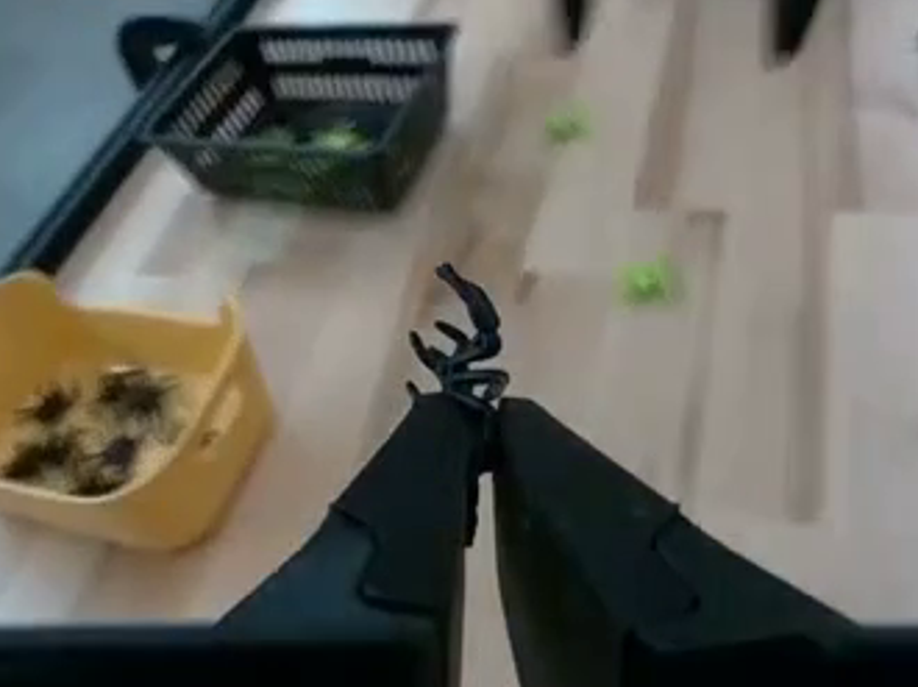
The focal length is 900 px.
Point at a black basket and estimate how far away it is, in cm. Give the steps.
Location: (310, 112)
Endpoints: (157, 116), (443, 116)
Apparent span = 443 - 157 = 286 px
True span ~ 16.3 cm
Depth = focal length * true span / apparent span = 900 * 16.3 / 286 = 51.3 cm
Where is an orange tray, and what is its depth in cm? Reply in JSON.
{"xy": [79, 432], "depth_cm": 42.0}
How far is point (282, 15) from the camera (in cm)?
66.8
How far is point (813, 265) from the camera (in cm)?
37.8
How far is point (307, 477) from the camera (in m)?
0.37
